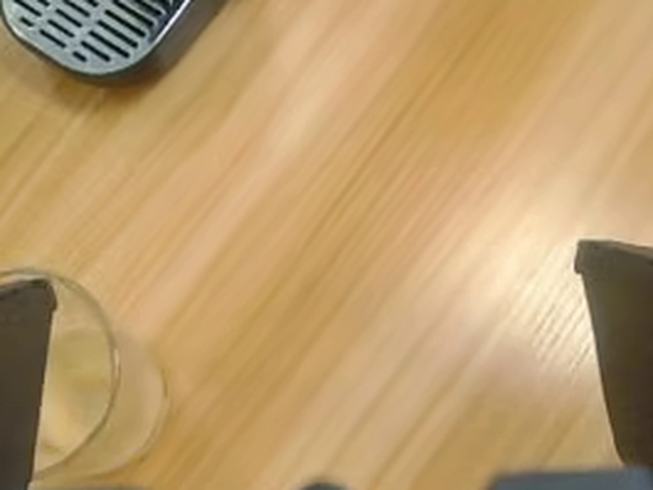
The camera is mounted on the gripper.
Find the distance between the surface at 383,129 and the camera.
about 13.7 inches
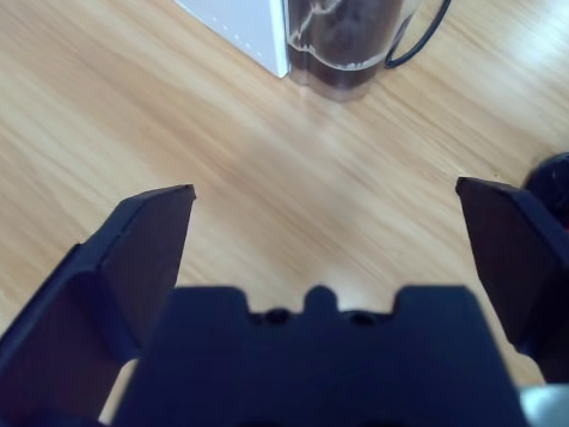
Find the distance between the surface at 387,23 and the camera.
about 8.3 inches
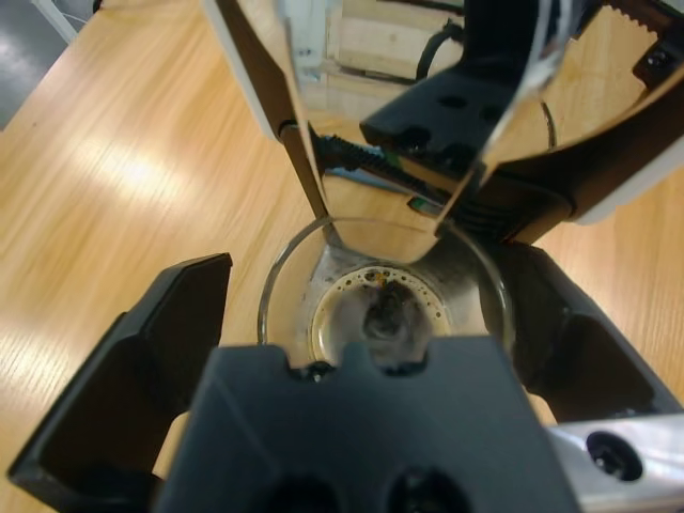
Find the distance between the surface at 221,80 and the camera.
about 10.2 inches
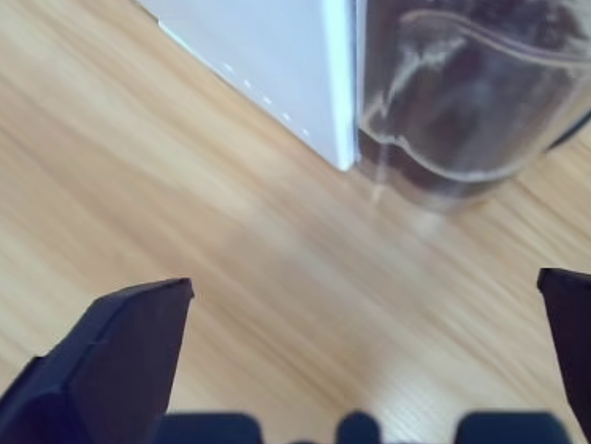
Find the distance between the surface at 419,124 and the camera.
about 6.2 inches
